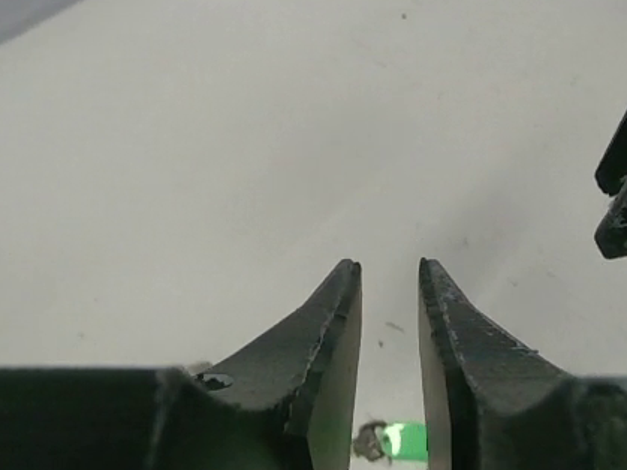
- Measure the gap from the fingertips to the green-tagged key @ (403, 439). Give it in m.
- 0.270 metres
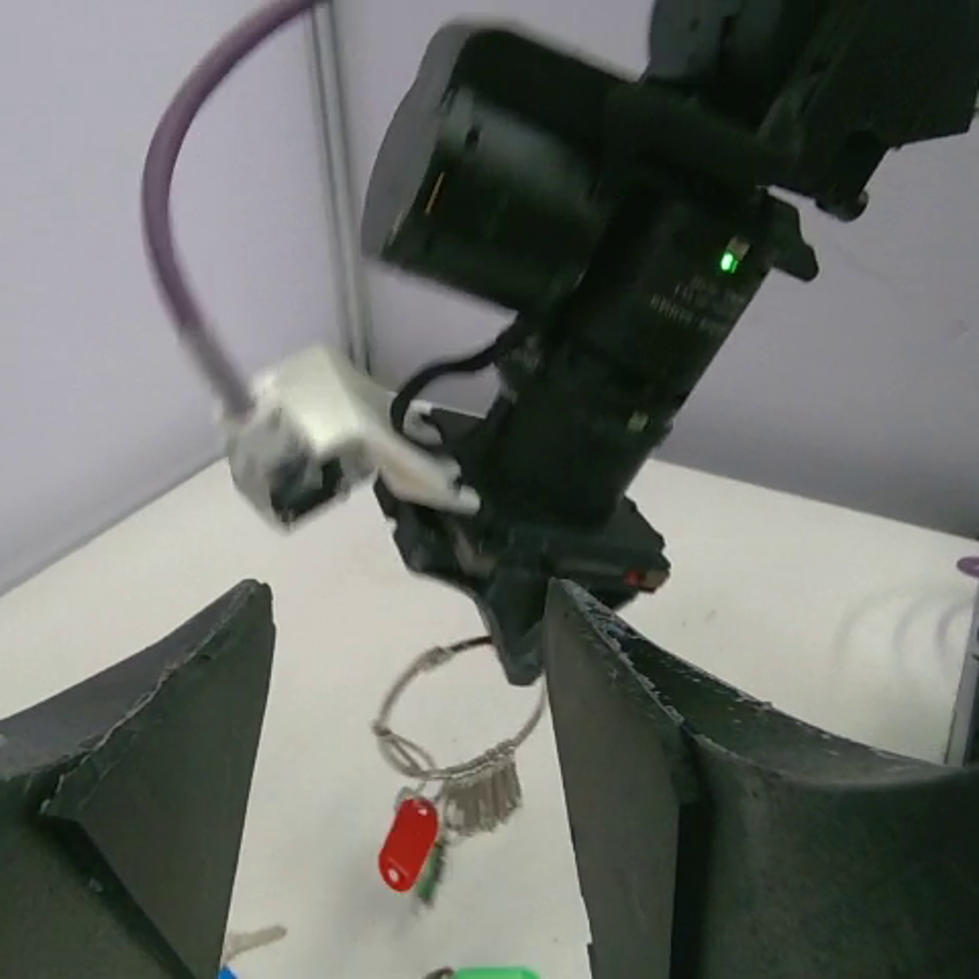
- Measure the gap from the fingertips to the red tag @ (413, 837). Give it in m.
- 0.252 metres
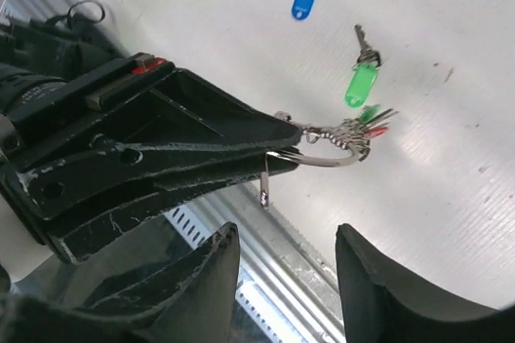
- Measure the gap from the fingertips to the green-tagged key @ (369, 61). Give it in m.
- 0.301 metres
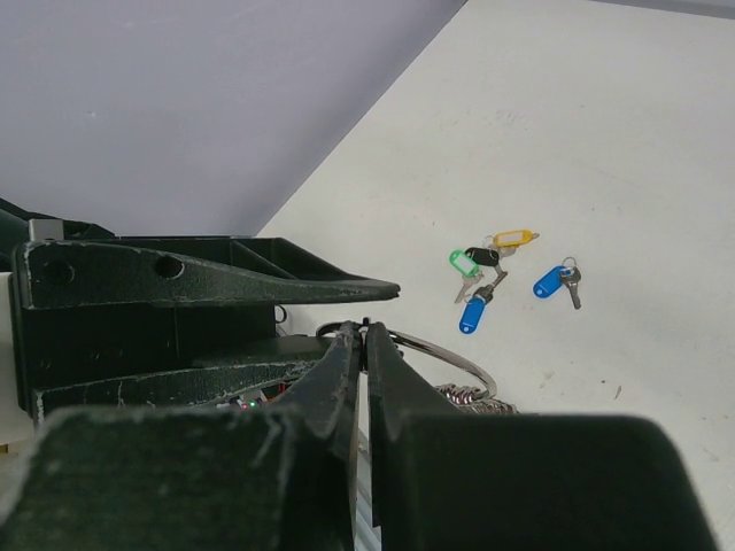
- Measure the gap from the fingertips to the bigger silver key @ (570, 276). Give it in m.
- 0.437 metres
